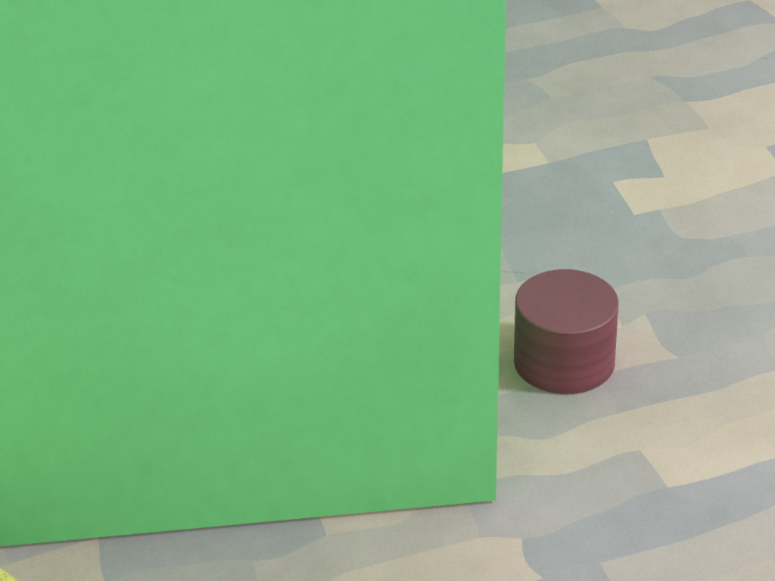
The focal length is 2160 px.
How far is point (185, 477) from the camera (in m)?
0.630
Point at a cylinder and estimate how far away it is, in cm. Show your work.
Position in the image: (565, 331)
Edge pixels: (561, 393), (568, 269)
Apparent size = sqrt((568 - 561)**2 + (393 - 269)**2) = 124 px
Real size ~ 4.1 cm
Distance = focal length * real size / apparent size = 2160 * 4.1 / 124 = 71.4 cm
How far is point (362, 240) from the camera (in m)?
0.584
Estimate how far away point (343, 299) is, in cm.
59.5
